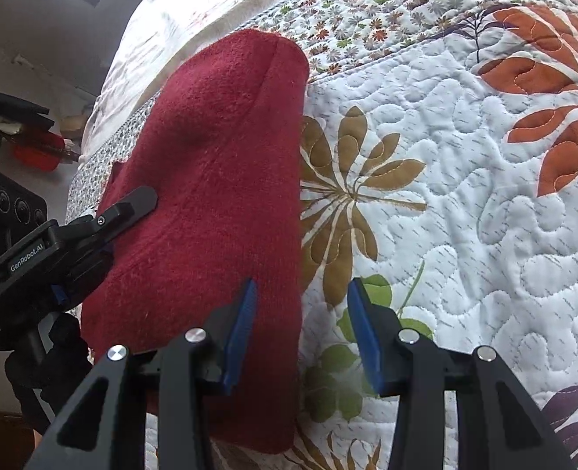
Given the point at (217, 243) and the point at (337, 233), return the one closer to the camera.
point at (217, 243)
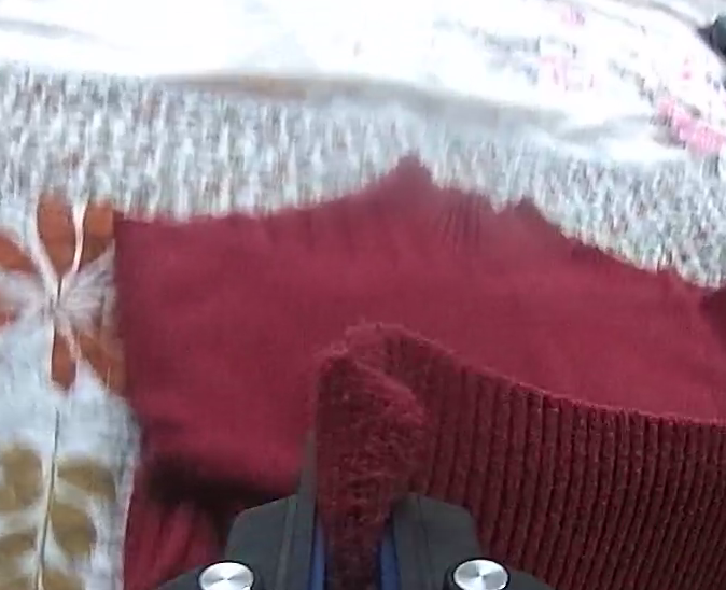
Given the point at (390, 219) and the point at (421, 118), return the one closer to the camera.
point at (390, 219)
